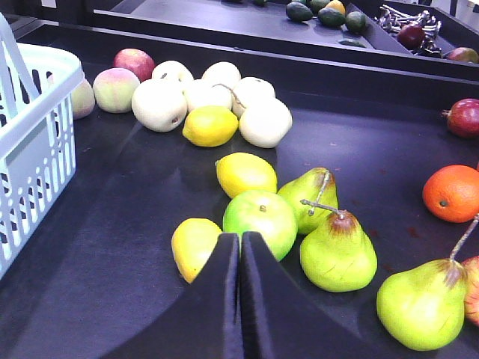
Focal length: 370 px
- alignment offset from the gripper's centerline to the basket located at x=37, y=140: left 7.6in / down 1.4in
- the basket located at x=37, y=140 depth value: 14.4in
